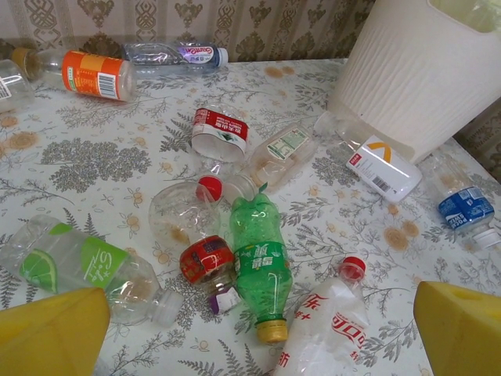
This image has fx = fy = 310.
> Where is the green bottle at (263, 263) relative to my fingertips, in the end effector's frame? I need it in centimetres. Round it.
right: 1, down: 13, forward: 18
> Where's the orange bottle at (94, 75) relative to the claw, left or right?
left
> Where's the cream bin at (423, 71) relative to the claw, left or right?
right
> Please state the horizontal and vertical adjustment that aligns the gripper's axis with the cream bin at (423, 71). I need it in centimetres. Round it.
right: 23, up: 4
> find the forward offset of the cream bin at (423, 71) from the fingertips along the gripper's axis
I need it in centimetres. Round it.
37
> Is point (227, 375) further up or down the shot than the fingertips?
Down.
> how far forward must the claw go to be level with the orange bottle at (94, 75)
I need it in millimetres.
376
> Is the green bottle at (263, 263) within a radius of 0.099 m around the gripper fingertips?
No.
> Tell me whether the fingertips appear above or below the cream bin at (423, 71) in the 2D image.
Below.
